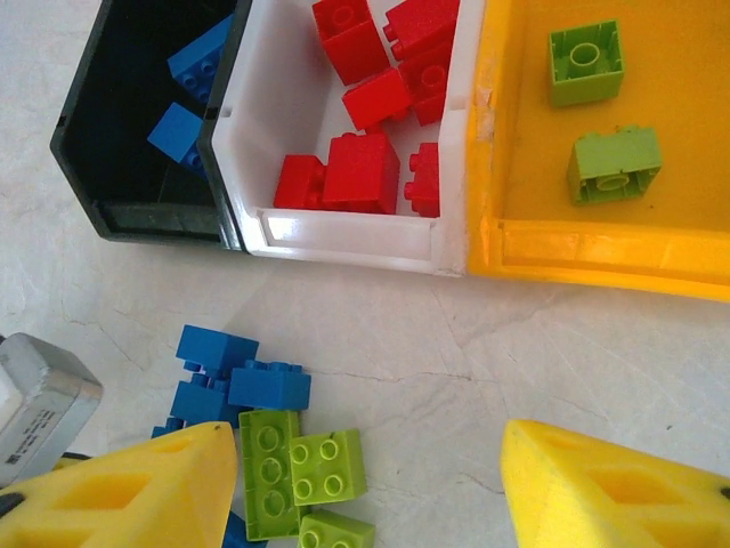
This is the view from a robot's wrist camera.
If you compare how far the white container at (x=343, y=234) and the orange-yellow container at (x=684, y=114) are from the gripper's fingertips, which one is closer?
The white container
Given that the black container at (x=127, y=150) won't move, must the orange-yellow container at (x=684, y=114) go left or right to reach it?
Left
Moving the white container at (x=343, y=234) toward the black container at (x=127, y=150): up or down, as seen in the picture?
Up
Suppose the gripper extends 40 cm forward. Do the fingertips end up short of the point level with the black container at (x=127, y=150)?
No
